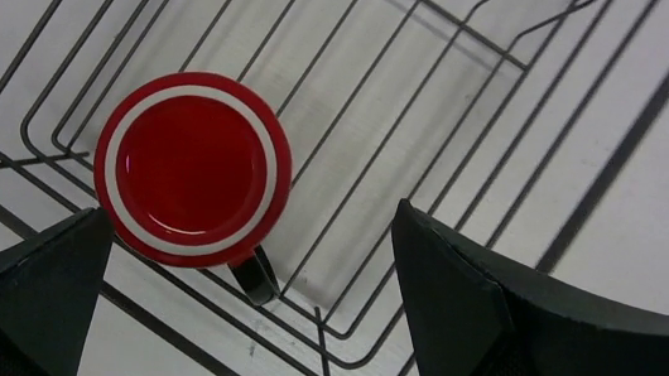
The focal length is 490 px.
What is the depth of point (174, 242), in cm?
19.6
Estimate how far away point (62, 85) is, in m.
0.308
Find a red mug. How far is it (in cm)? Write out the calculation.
Position in the image: (193, 158)
Opposite edges: (94, 171), (287, 194)
Size in pixels = √((287 - 94)² + (194 - 171)²) = 194 px
Physical size ≈ 7.8 cm
Depth = focal length · physical size / size in pixels = 490 · 7.8 / 194 = 19.7 cm
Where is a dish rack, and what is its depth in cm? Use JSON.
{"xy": [432, 19], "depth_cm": 30.8}
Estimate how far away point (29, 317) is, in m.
0.102
